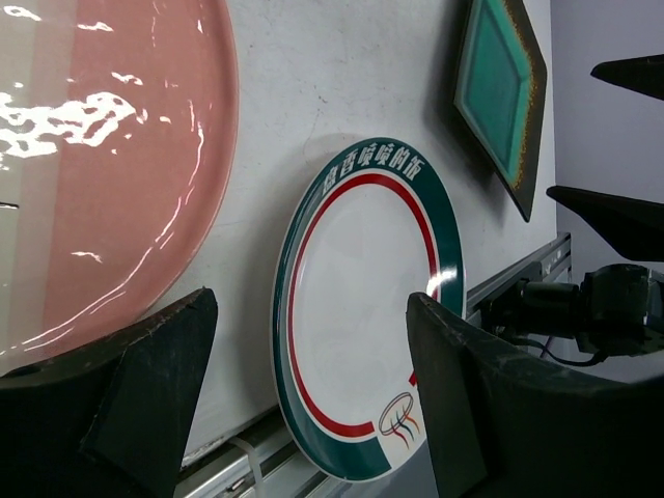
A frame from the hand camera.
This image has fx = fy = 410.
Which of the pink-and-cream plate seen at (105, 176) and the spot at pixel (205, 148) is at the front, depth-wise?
Going with the pink-and-cream plate seen at (105, 176).
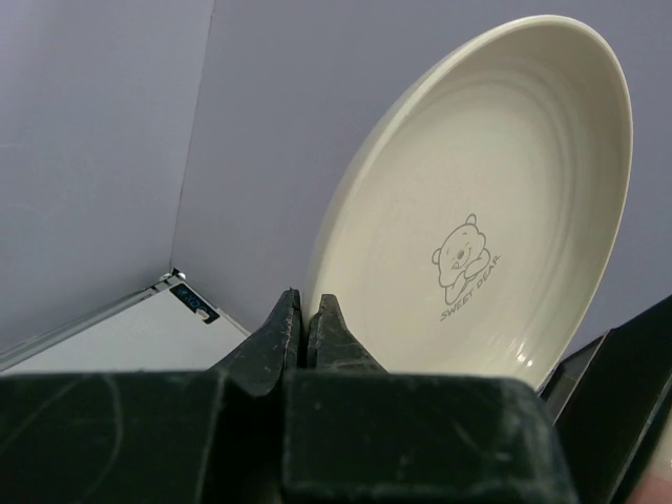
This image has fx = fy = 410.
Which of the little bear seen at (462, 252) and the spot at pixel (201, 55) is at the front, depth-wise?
Going with the little bear seen at (462, 252).
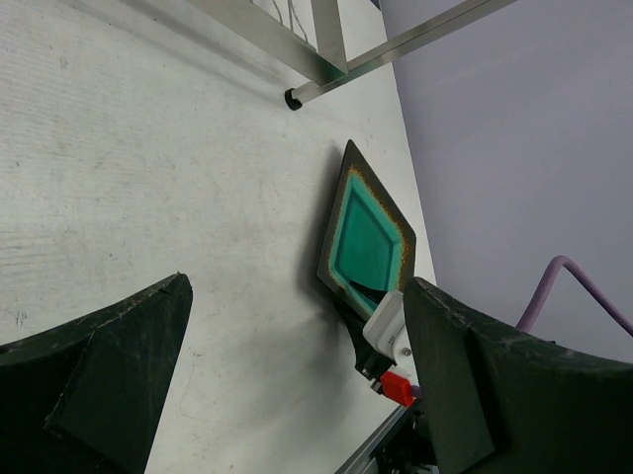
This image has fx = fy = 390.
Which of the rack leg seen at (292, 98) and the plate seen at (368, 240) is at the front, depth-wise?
Going with the rack leg.
